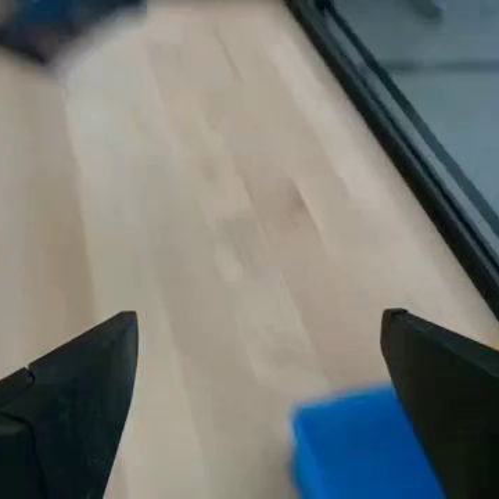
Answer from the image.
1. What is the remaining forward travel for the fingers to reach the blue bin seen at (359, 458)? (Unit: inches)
4.4 inches in the pointing direction.
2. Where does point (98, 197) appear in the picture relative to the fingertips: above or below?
Point (98, 197) appears above the fingertips in the picture.
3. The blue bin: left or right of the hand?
I'd say right.
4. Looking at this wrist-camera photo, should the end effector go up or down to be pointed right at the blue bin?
The answer is down.
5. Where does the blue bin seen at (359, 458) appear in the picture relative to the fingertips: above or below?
In the picture, the blue bin seen at (359, 458) is below the fingertips.
